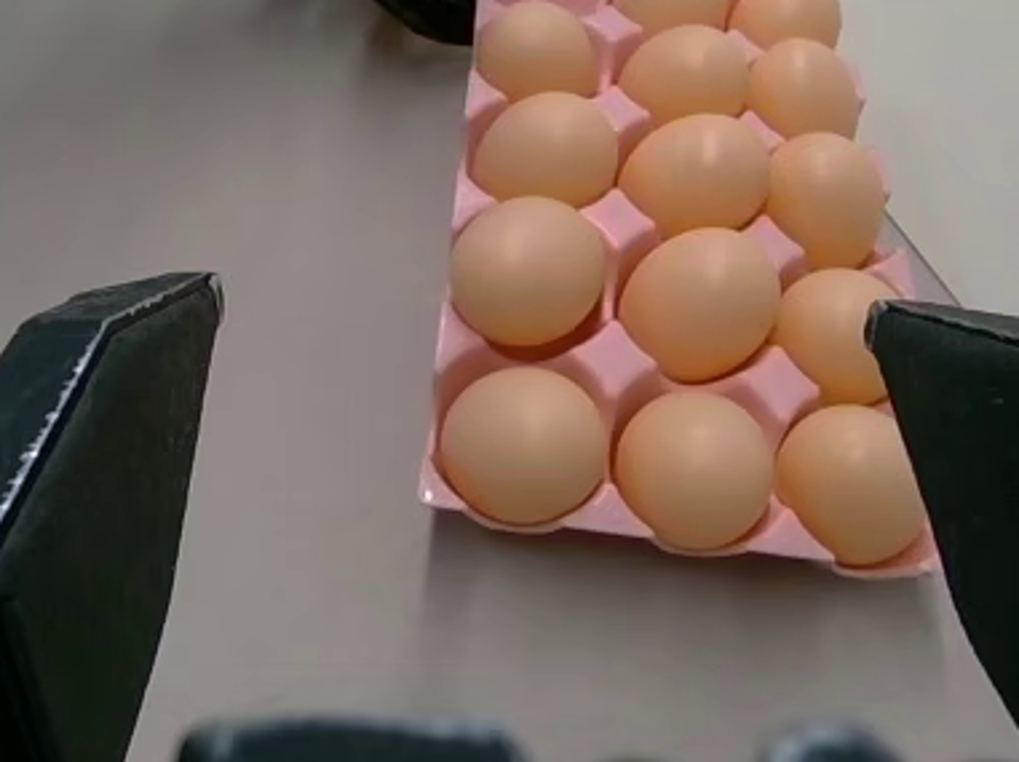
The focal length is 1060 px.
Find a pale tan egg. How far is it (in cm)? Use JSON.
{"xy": [699, 300], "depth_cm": 28.9}
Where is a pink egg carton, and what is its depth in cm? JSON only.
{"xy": [600, 354], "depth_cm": 28.4}
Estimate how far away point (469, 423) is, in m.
0.266
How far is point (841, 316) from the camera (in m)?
0.290
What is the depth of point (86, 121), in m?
0.356
